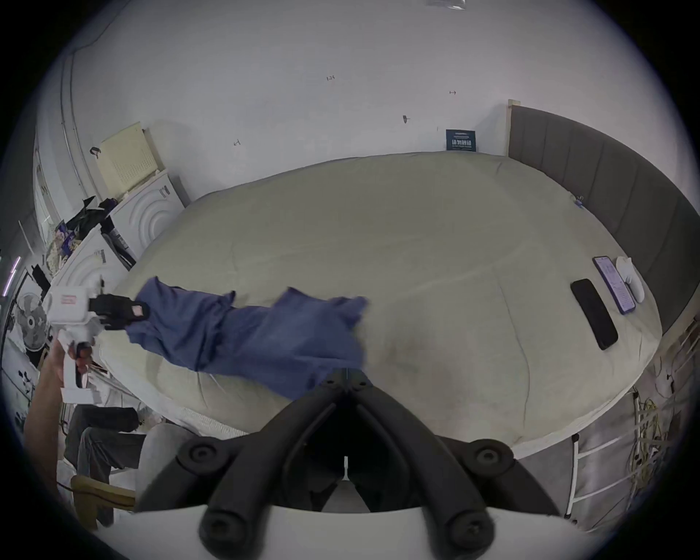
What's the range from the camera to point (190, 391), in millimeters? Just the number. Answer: 256
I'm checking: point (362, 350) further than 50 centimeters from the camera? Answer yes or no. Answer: no
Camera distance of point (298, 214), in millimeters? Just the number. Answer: 573
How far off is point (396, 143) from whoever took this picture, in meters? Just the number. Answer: 0.925
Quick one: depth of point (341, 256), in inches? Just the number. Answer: 15.8
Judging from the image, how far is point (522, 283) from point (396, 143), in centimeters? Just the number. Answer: 97.4
